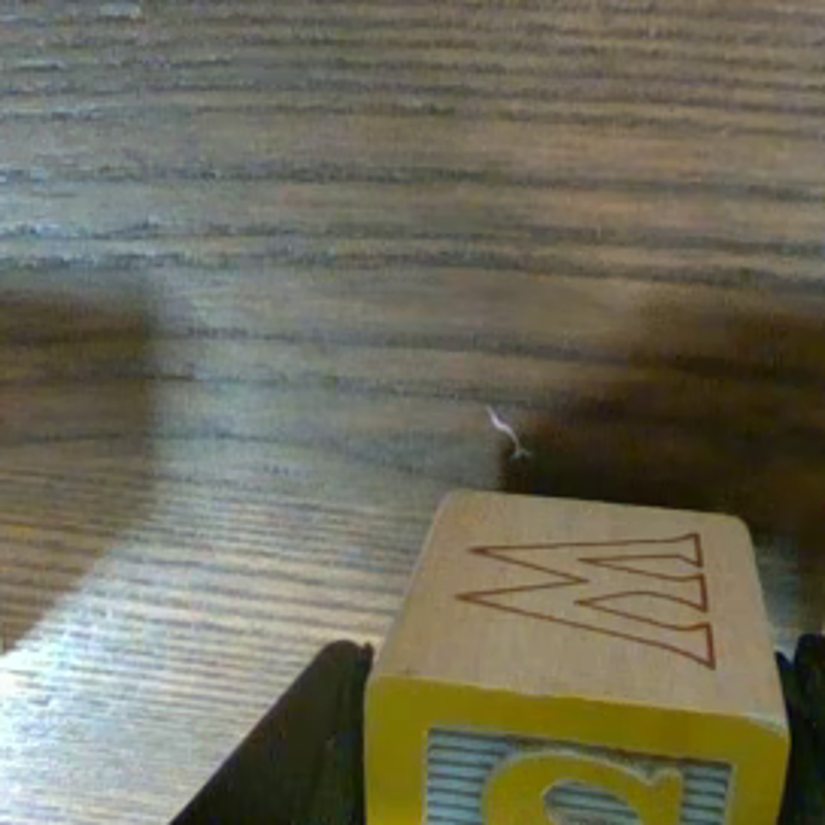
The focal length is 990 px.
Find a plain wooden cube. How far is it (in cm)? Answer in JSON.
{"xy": [574, 717], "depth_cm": 7.1}
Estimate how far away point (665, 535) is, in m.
0.092
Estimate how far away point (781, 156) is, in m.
0.088
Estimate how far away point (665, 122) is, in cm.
8.8
